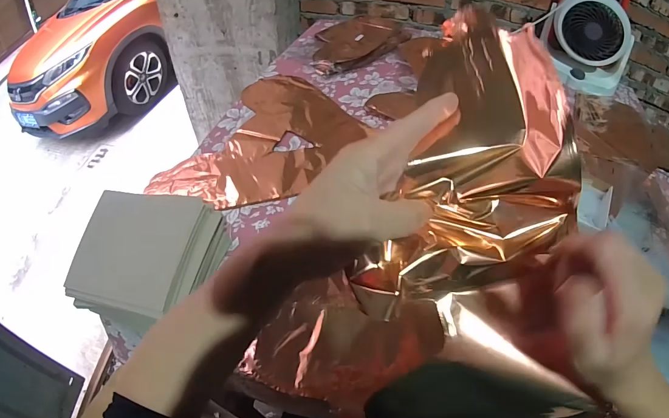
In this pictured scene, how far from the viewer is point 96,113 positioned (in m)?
2.355

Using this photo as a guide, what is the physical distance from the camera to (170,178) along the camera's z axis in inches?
24.67

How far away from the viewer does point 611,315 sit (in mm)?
152

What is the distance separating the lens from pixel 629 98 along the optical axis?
2.530 feet

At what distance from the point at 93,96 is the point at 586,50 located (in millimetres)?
2912

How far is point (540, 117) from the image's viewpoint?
233 mm

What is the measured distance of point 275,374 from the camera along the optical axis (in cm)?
40.3

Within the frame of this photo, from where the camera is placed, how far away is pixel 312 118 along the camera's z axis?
0.708 metres

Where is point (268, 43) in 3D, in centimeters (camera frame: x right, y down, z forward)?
(-22.3, -52.4, 109.9)

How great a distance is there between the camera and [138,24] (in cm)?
228.8

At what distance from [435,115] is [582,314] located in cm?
15.7

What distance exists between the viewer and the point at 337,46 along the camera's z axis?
37.13 inches

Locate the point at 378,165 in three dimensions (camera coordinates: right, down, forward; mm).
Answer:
(27, -27, 229)

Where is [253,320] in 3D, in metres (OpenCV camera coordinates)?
(-0.059, 0.077, 0.253)

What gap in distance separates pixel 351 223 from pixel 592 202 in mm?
439

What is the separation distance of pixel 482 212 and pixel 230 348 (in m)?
0.208
